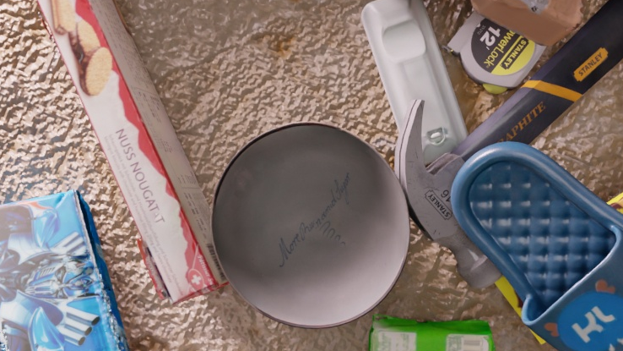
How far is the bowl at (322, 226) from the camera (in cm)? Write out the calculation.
Opposite edges: (310, 123), (310, 328)
Real size: about 15.6 cm
Size in the image = 328 - 123 = 205 px
Focal length: about 770 px
Depth = focal length * real size / size in the image = 770 * 15.6 / 205 = 58.6 cm
